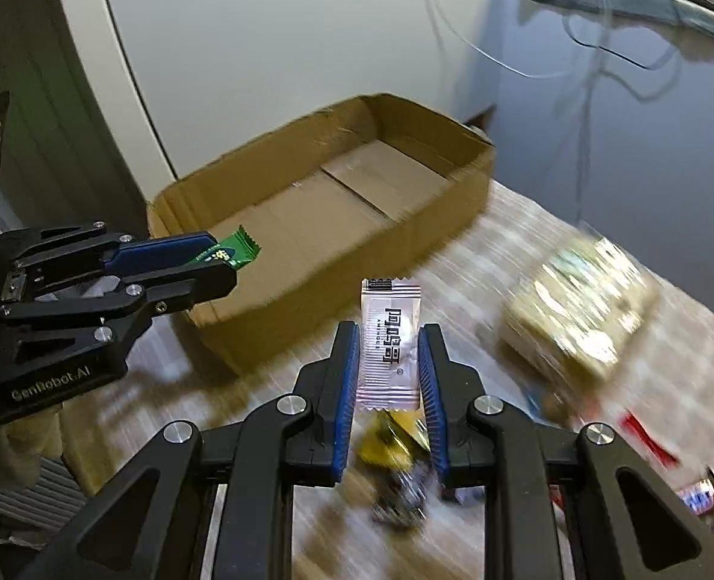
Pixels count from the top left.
Q1. Need the closer of the green packet at (236, 251) and point (453, 408) to the camera.
A1. point (453, 408)

Q2. how far away is point (401, 74) from the camera in this shot
Use cm. Digits only.
A2. 46.9

Q3. Tell which is farther away: point (446, 400) or point (624, 310).
A3. point (624, 310)

Q4. Please report how much more distance separates the camera from point (510, 240) than from point (639, 312). Use cm. Digits only.
A4. 10.0

Q5. Tell me the distance between the camera and point (171, 15). Use cm. Digits only.
A5. 23.8

Q6. Based on this photo, what's the distance between the green packet at (236, 251) and point (639, 312)? Use cm. Digits only.
A6. 23.8

Q7. What's the 3D distance point (171, 15) to point (401, 74)? Use cm. Digits only.
A7. 33.9

